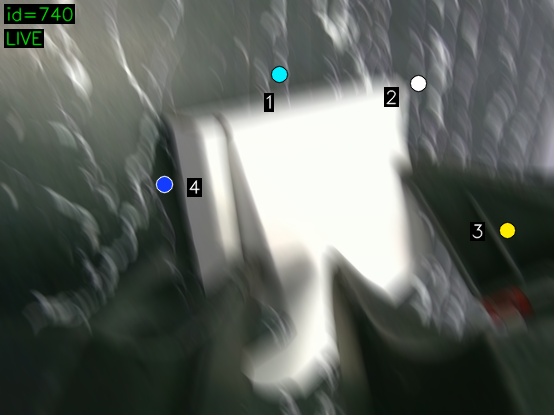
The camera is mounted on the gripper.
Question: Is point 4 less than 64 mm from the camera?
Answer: no

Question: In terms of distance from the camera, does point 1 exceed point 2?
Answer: no

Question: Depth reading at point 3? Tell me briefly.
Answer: Roughly 181 mm.

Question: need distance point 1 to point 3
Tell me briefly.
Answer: I get 137 mm.

